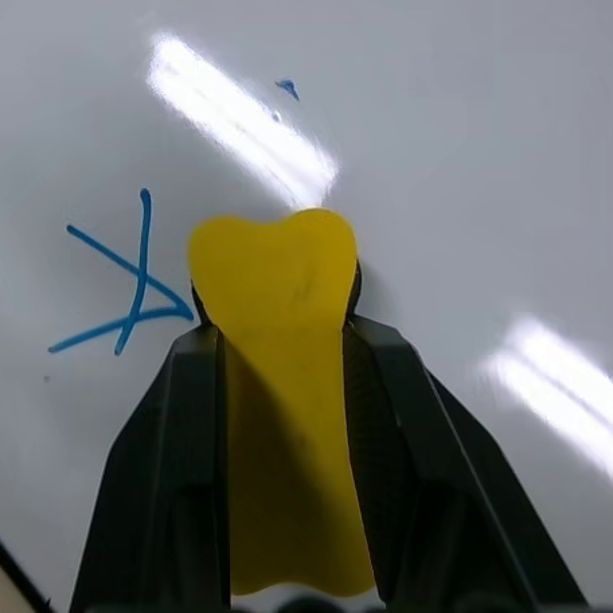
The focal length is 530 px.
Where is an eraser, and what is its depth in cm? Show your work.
Pixel: (281, 373)
Edges: (269, 222), (304, 583)
Apparent size = √((304 - 269)² + (583 - 222)²) = 363 px
True size ≈ 6.3 cm
Depth = focal length · true size / apparent size = 530 · 6.3 / 363 = 9.2 cm
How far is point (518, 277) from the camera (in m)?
0.11
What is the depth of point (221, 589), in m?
0.07
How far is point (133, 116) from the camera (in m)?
0.14
